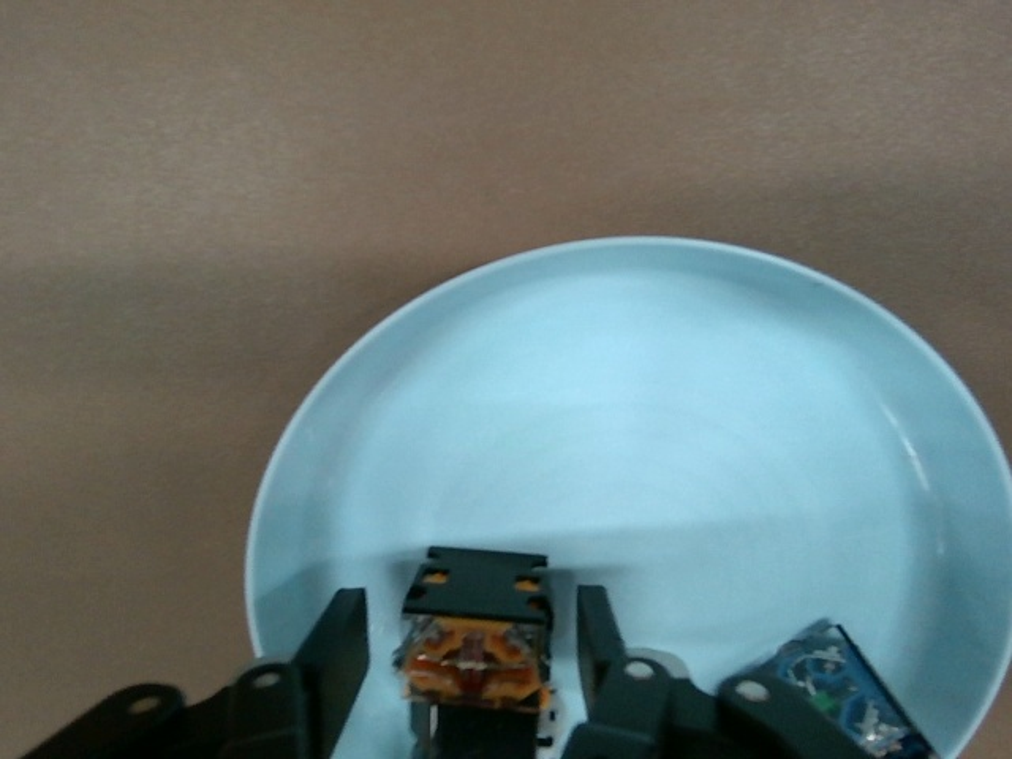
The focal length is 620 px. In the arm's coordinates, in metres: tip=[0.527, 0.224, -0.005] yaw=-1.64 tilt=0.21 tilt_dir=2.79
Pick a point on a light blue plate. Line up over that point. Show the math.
Light blue plate: pixel (690, 419)
Where the gripper would land: (472, 617)
Error right in the image ≈ 0.055 m
Error up in the image ≈ 0.056 m
Image right, in the arm's axes = (cos(yaw), sin(yaw)) = (cos(-1.64), sin(-1.64)) = (-0.069, -0.998)
Image up, in the arm's axes = (-sin(yaw), cos(yaw)) = (0.998, -0.069)
Move = error right · image right + error up · image up = 0.055 · (-0.069, -0.998) + 0.056 · (0.998, -0.069) = (0.052, -0.059) m
Target = tip + move = (0.527, 0.224) + (0.052, -0.059) = (0.579, 0.165) m
Distance to move = √(0.052² + (-0.059)²) = 0.079 m
Lined up before moving (within 0.02 m)? 0.079 ≥ 0.02, so no
